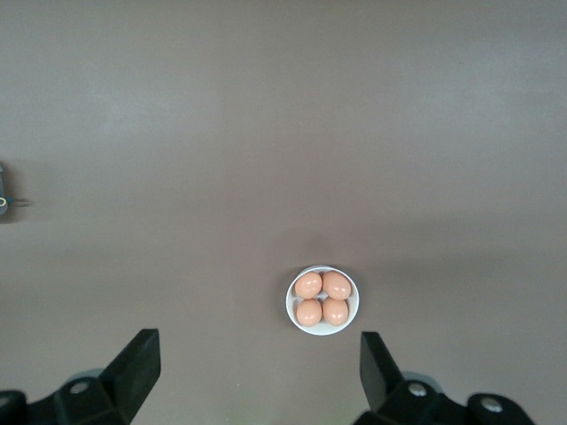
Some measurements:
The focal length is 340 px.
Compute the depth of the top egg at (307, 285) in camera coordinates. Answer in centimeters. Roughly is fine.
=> Looking through the camera, the top egg at (307, 285) is about 55 cm away.
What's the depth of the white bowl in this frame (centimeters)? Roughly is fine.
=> The camera sees the white bowl at a depth of 56 cm.
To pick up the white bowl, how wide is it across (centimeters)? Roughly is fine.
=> From the image, the width of the white bowl is estimated at 12 cm.
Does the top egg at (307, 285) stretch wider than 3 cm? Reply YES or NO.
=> YES.
